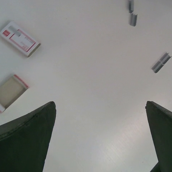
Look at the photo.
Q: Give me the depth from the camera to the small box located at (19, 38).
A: 30.9 centimetres from the camera.
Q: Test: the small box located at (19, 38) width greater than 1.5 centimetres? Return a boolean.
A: true
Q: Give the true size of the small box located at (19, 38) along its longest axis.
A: About 7.3 centimetres, I think.
